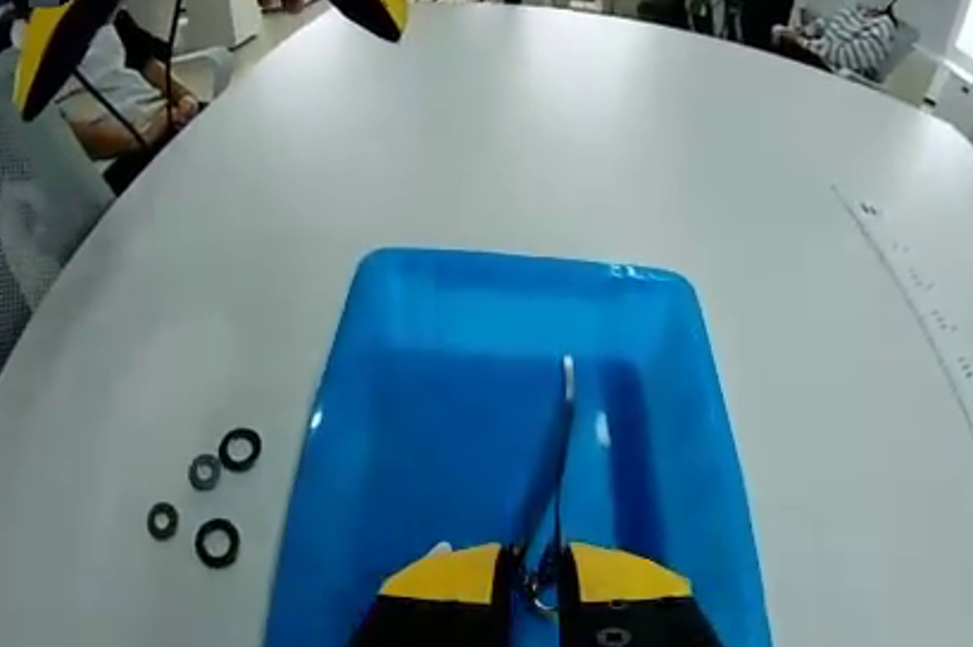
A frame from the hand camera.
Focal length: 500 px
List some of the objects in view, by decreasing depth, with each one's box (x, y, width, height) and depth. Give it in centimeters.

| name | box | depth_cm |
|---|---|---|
| black rubber ring | [188, 454, 33, 38] | 15.8 |
| black rubber ring | [147, 502, 31, 40] | 14.0 |

